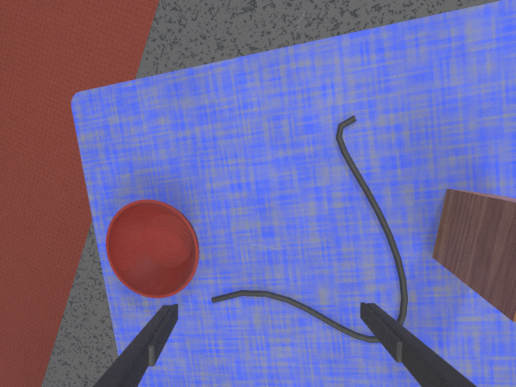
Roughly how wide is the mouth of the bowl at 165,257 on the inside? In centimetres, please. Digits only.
7.9

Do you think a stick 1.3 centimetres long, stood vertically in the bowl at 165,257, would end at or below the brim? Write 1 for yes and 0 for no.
1

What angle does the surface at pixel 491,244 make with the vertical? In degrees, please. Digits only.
0

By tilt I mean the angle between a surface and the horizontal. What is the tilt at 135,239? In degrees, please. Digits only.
53

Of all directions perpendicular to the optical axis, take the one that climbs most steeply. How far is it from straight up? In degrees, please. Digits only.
77

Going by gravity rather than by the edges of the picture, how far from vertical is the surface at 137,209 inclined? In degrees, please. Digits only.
28

